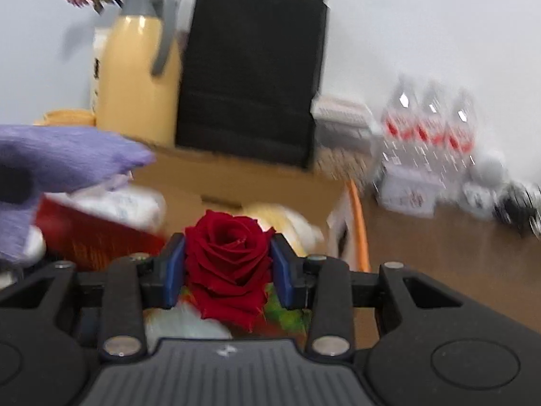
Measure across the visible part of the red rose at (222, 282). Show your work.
Actual size ≈ 4.1 cm
Endpoints: (216, 319), (235, 216)
Size in the image = √((235 - 216)² + (319 - 216)²) = 105 px
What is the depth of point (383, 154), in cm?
60.9
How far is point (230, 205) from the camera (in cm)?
48.5
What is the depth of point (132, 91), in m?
0.537
